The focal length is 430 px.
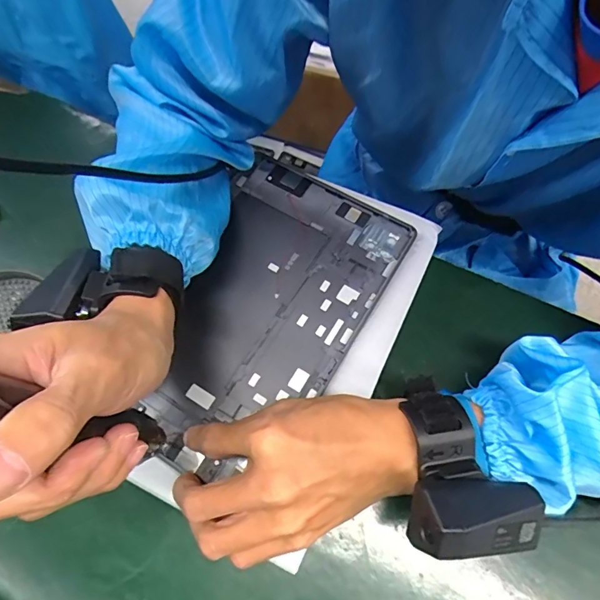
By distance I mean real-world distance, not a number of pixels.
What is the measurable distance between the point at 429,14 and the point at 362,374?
23.5 centimetres

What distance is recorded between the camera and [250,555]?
0.244 m

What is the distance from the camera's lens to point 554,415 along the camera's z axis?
0.223m

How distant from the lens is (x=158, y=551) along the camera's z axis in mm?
282

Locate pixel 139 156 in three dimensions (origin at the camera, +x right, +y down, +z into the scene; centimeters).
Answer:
(-10.3, -9.2, 27.9)

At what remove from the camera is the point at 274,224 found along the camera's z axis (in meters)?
0.375

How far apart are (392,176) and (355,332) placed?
0.629 feet

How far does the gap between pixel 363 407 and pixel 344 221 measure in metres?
0.170

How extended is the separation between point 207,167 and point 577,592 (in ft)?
1.234

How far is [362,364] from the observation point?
328 mm

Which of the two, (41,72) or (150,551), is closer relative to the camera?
(150,551)

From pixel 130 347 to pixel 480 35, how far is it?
246mm

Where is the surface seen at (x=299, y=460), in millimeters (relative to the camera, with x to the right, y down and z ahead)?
(0, 84, 229)

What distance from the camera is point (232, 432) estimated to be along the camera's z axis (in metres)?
0.245

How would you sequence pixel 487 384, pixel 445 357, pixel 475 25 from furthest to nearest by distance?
pixel 445 357 > pixel 487 384 > pixel 475 25

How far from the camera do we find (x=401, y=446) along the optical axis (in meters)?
0.256

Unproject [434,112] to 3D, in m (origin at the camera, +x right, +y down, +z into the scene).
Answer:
(0.097, -0.136, 0.314)

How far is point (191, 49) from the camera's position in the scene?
27.6 cm

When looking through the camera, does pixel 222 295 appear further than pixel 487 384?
Yes

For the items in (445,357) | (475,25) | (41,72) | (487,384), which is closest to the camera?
(475,25)

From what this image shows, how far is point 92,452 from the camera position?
0.599ft

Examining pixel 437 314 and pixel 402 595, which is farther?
pixel 437 314

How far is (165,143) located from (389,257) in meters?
0.191
